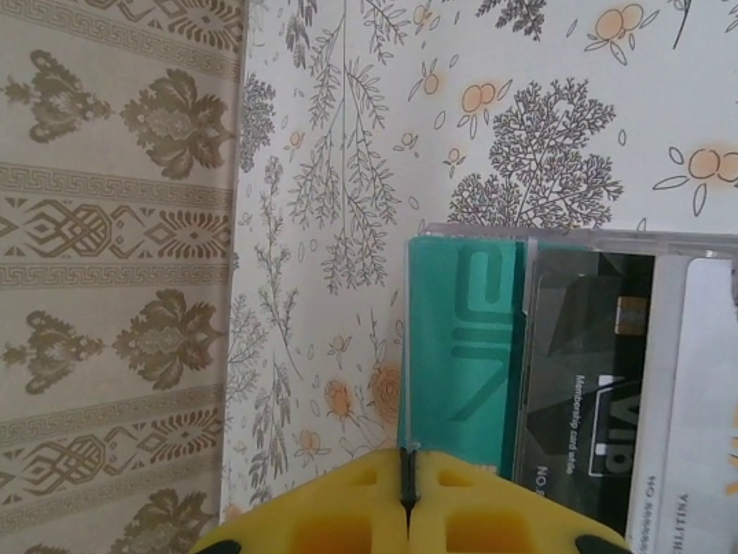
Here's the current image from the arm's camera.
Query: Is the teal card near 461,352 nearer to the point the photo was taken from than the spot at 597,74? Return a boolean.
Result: true
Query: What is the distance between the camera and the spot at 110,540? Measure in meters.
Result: 0.356 meters
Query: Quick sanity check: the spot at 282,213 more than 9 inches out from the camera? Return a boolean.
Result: true
